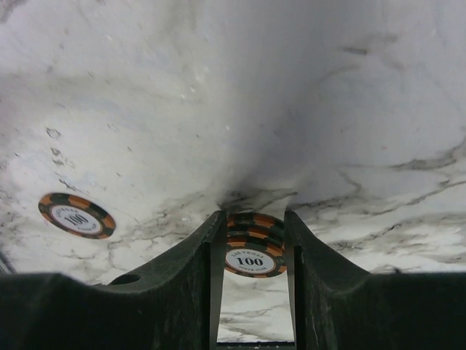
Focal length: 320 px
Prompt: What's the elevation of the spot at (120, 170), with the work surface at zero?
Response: 0.0 cm.

